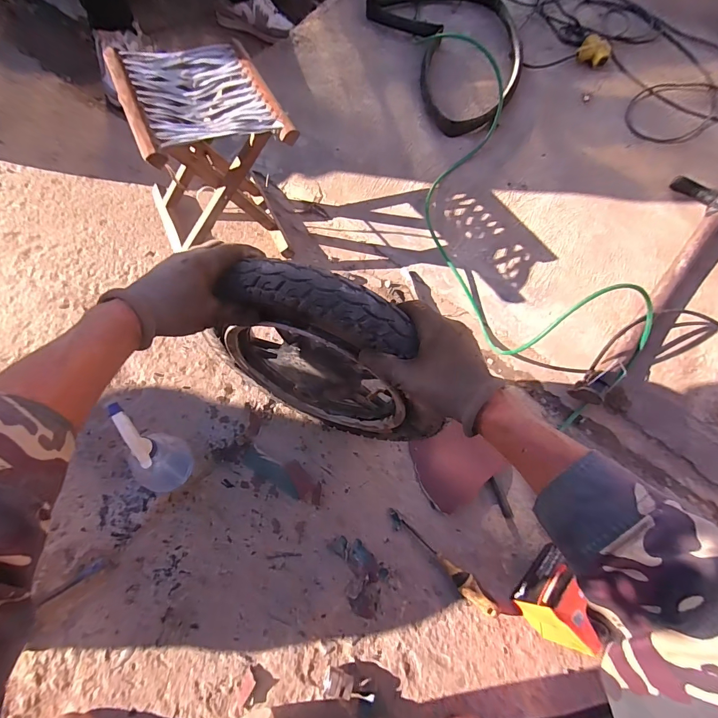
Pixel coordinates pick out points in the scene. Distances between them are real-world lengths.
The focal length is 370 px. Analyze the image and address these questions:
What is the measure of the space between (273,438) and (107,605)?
0.33 meters

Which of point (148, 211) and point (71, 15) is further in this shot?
point (71, 15)

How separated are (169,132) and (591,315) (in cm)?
88.8

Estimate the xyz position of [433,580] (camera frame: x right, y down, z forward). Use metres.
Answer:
(0.117, 0.360, 0.611)

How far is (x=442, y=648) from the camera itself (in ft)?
1.87

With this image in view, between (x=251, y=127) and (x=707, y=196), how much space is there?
1.05 metres

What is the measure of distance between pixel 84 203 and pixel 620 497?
3.551 feet

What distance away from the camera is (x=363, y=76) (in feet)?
3.36

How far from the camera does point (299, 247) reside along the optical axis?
871 mm

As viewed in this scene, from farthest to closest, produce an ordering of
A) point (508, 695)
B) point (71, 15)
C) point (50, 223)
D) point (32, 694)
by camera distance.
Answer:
1. point (71, 15)
2. point (50, 223)
3. point (508, 695)
4. point (32, 694)

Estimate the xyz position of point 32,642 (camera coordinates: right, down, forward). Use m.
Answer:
(-0.441, 0.383, 0.465)

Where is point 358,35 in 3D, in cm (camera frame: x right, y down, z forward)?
(-0.7, -93.4, 106.5)

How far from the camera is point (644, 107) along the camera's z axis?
1.04 meters

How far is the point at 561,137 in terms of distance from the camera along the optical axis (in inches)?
39.31

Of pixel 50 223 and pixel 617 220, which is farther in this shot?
pixel 617 220

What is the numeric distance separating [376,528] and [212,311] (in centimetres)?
45.6

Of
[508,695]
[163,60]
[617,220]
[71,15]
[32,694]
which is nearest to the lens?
[32,694]

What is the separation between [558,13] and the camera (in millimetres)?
1126

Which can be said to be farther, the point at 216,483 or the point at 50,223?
the point at 50,223

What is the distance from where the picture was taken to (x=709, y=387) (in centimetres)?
84.0

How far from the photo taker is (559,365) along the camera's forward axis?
84.7cm

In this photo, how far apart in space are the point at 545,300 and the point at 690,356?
314 mm

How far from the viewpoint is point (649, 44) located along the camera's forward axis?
3.699 feet
